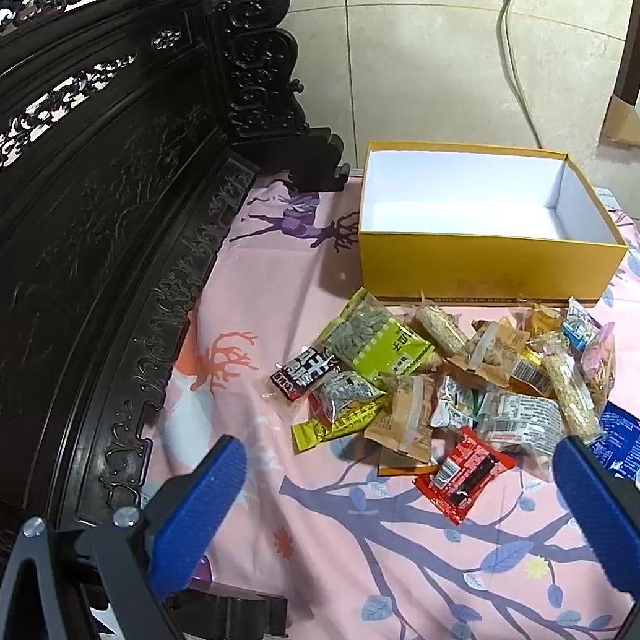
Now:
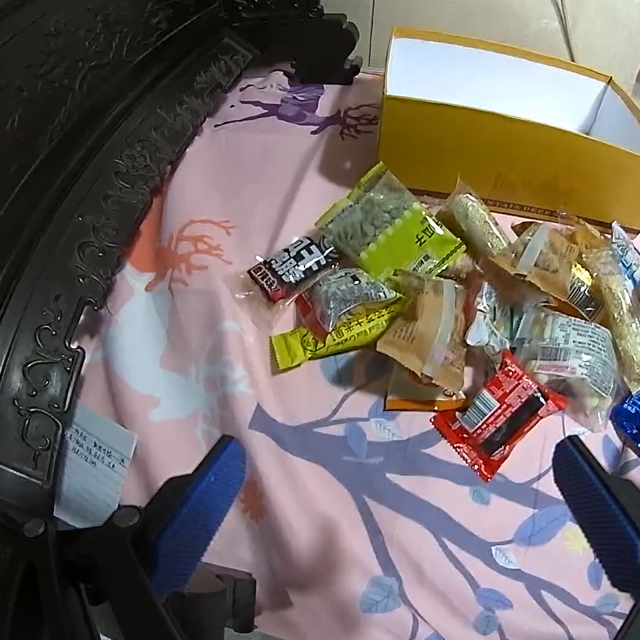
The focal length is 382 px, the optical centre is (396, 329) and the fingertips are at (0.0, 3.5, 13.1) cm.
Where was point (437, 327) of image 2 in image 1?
[407, 416]
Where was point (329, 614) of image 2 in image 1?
[339, 622]
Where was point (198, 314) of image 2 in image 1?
[236, 412]
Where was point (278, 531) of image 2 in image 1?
[302, 565]
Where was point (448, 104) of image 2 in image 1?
[408, 233]
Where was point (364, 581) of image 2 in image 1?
[364, 598]
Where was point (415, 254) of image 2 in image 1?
[394, 357]
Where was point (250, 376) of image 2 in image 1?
[279, 456]
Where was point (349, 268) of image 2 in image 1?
[346, 371]
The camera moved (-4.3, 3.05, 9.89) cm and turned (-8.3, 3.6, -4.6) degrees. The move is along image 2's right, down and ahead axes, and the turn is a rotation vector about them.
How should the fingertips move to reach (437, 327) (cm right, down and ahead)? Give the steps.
In image 1: (407, 416)
Lens distortion: small
Corrected for the turn = (407, 416) rotated by (8.3, -3.6, 4.6) degrees = (378, 359)
Parallax in x = 378 - 437 = -59 px
Pixels from centre = 378 - 396 = -18 px
Depth = (focal length · move right - pixels from centre · move ahead) / parallax = (382 · (-4.3) - (-18) · 9.89) / (-59) = (-1642.6 - (-178.02)) / (-59) = -1464.58 / (-59) = 24.8 cm
Right of the camera = (x - centre x) · depth / focal length = (437 - 396) · 24.8 / 382 = 2.7 cm
Down from the camera = (y - centre y) · depth / focal length = (327 - 329) · 24.8 / 382 = -0.1 cm
Offset = (right, down, depth) - fingertips = (2.7, -0.1, 24.8) - (0.0, 3.5, 13.1) = (2.7, -3.6, 11.7) cm
Would the fingertips close on that exact spot? no
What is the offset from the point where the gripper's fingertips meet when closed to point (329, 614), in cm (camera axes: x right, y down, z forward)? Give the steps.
In image 1: (339, 622)
Lens distortion: too large to triangulate
Estimated depth ≈ 19.2 cm
Right of the camera ≈ -4.3 cm
Down from the camera ≈ 18.3 cm
Offset = (right, down, depth) - fingertips = (-4.3, 18.3, 19.2) - (0.0, 3.5, 13.1) = (-4.3, 14.8, 6.1) cm
Would the fingertips close on that exact spot? no
